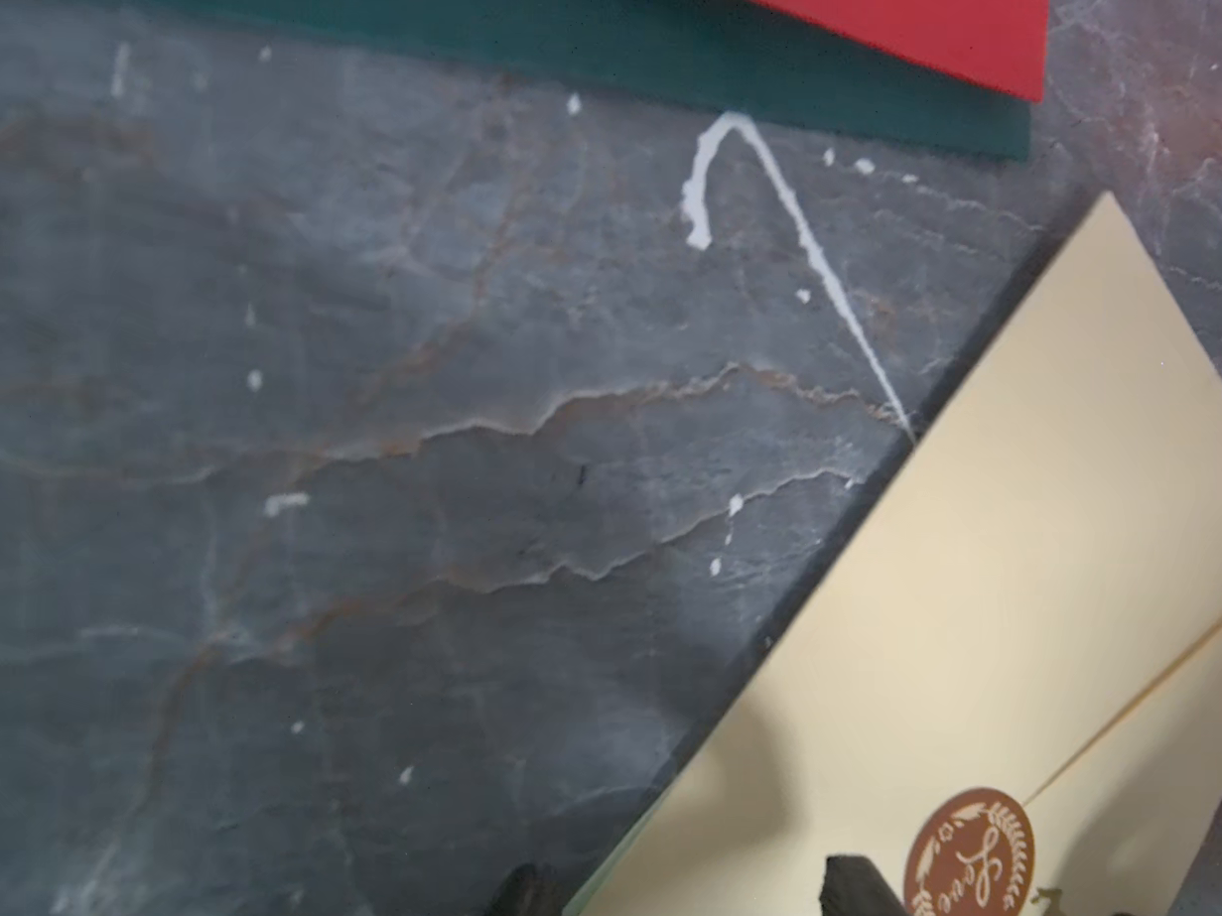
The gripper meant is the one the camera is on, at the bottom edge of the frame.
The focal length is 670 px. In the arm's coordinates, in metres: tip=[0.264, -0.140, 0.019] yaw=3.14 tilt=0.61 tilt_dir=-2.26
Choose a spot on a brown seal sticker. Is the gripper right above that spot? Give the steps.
Brown seal sticker: pixel (969, 872)
Spot straight below the gripper: (667, 876)
Offset right in the image ≈ 0.061 m
Offset up in the image ≈ -0.010 m
Image right, in the arm's axes = (cos(yaw), sin(yaw)) = (cos(3.14), sin(3.14)) = (-1.000, 0.002)
Image up, in the arm's axes = (-sin(yaw), cos(yaw)) = (-0.002, -1.000)
Move = offset right × image right + offset up × image up = 0.061 × (-1.000, 0.002) + (-0.010) × (-0.002, -1.000) = (-0.061, 0.010) m
Target = tip + move = (0.264, -0.140) + (-0.061, 0.010) = (0.203, -0.130) m
Distance to move = √((-0.061)² + 0.010²) = 0.062 m
Lined up (within 0.02 m)? 0.062 ≥ 0.02, so no
